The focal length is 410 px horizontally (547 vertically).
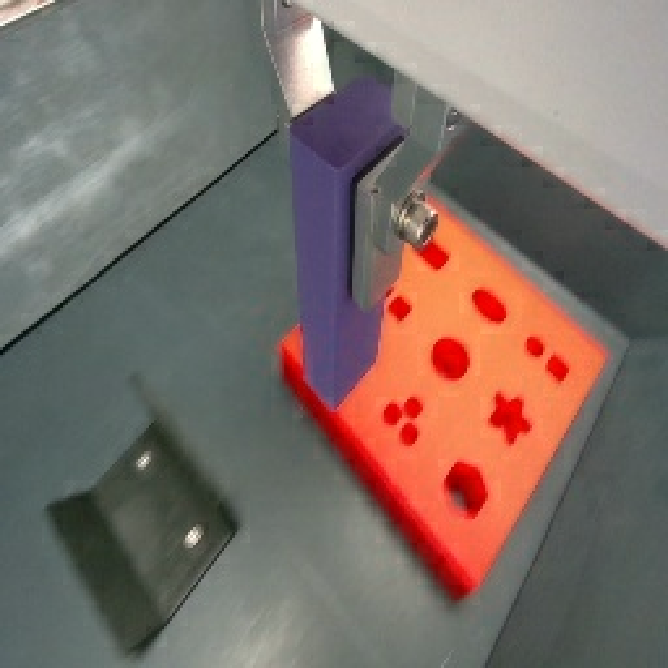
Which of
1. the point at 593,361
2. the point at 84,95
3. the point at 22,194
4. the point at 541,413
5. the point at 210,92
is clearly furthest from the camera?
the point at 210,92

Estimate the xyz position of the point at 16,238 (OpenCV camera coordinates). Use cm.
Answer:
(-33.8, -7.8, 44.0)

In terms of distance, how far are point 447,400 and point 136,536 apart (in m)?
0.294

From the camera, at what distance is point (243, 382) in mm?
433

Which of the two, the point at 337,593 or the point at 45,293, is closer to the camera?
the point at 337,593

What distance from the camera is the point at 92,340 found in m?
0.449

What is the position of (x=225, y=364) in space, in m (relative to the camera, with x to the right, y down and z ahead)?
(-0.109, 0.024, 0.441)

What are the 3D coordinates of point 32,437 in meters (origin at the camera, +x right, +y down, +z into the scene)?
(-0.293, 0.077, 0.402)

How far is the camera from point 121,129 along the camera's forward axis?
49.2cm

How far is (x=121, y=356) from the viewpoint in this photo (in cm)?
44.2

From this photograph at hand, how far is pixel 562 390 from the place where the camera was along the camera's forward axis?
382mm

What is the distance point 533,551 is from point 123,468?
1.266ft

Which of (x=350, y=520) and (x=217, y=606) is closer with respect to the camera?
(x=217, y=606)

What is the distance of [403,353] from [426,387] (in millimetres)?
33

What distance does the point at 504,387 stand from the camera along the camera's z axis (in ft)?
1.253

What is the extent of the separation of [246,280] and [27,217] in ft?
0.798

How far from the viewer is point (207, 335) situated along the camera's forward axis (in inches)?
17.95

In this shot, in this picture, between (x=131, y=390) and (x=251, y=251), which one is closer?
(x=131, y=390)

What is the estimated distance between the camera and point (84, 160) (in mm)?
473

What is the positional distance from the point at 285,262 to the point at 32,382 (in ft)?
0.954

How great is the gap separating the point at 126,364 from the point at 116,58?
28.2cm

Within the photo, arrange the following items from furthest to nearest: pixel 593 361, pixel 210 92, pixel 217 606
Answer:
pixel 210 92 > pixel 593 361 > pixel 217 606

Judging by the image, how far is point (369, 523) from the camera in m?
0.376
